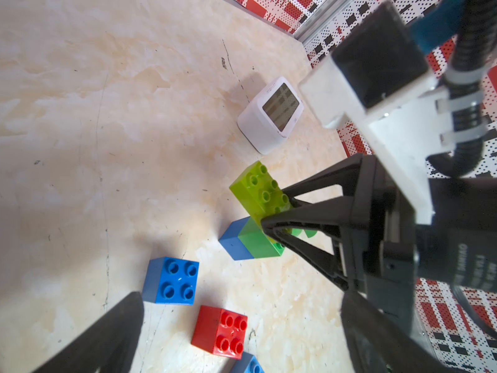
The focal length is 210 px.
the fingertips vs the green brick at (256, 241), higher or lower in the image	lower
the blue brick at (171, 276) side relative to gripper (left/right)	left
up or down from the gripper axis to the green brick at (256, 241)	down
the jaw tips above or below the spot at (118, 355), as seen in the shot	above
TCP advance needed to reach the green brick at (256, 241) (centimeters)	9.8
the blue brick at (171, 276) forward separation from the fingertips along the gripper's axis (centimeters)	5.5
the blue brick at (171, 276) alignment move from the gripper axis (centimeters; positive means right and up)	-5.6, -4.8
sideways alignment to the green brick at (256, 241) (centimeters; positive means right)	+1.5
